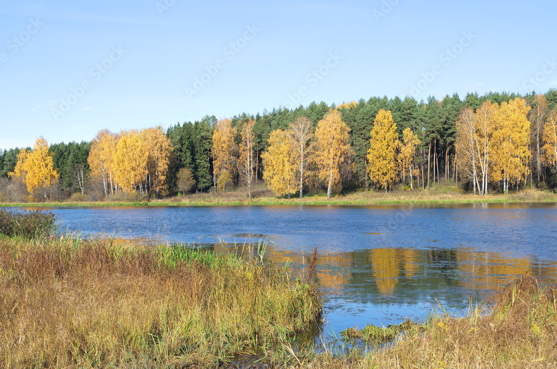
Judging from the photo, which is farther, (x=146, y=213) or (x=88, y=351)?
(x=146, y=213)

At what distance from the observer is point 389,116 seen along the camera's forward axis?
2869 inches

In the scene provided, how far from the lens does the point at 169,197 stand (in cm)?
7787

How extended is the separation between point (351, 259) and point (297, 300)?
31.5ft

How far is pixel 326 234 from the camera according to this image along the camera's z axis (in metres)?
29.6

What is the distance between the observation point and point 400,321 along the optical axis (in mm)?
10364

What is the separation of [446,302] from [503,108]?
62.0 m

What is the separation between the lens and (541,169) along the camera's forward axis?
77897 mm

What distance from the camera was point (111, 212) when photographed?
56.0 meters

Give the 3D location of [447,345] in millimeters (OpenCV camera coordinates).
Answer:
(2340, 2241, 6881)

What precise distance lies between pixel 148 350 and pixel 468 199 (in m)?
58.8

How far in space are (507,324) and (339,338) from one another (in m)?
2.88

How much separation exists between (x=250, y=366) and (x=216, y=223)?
31.9 m

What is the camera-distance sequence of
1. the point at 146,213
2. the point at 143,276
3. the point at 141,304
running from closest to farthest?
the point at 141,304 → the point at 143,276 → the point at 146,213

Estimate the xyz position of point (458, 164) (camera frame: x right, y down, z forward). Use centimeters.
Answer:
(2657, -291, 7349)

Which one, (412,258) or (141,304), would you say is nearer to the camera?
(141,304)

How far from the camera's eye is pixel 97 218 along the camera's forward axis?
46.4 meters

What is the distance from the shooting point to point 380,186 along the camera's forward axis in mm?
77917

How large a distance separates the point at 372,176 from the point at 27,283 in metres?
66.0

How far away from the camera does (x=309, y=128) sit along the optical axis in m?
79.0

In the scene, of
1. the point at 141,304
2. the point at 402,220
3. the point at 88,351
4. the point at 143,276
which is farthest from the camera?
the point at 402,220

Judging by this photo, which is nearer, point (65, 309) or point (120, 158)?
point (65, 309)

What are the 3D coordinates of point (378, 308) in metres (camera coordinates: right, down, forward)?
(2.36, 2.95, 11.72)
